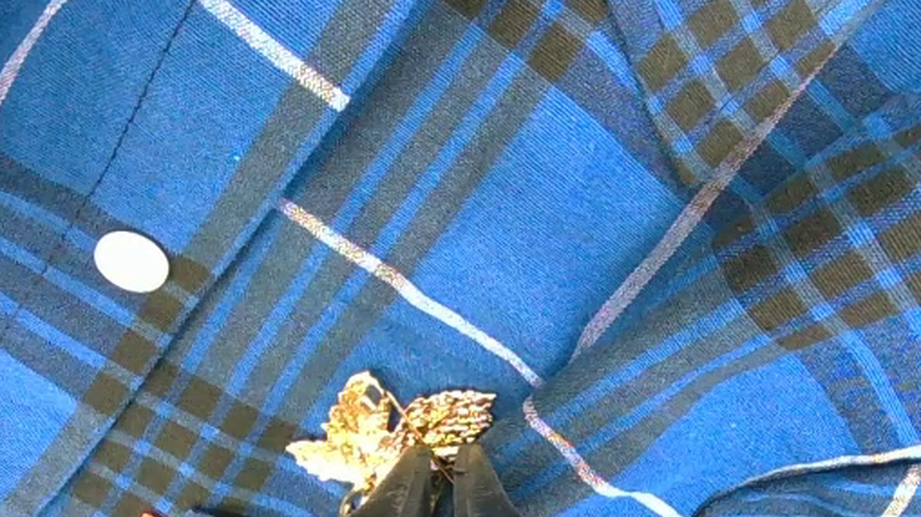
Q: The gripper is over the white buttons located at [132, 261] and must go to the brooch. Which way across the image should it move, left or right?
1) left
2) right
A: 2) right
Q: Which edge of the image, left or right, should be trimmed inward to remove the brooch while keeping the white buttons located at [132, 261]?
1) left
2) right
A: 2) right
